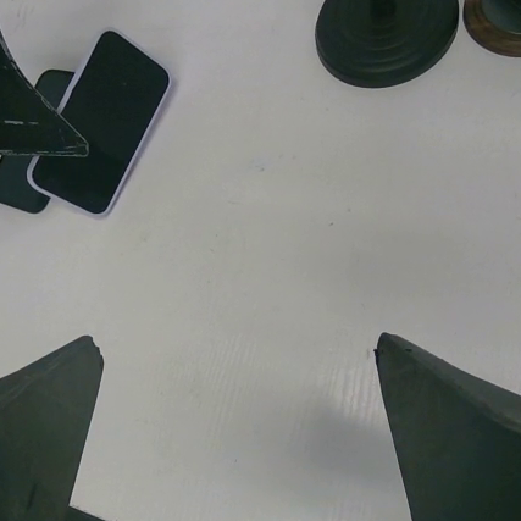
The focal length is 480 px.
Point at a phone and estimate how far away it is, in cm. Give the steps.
Location: (115, 97)
Edge pixels: (63, 200), (138, 49)
Size in the image = sqrt((138 - 63)**2 + (200 - 49)**2) = 169 px
Physical size ~ 15.0 cm
Distance = focal length * physical size / size in the image = 480 * 15.0 / 169 = 42.6 cm
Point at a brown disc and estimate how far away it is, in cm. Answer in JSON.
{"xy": [500, 42], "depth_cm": 35.3}
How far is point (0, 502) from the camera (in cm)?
8.8
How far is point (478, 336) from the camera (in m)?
0.313
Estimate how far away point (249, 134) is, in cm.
40.9
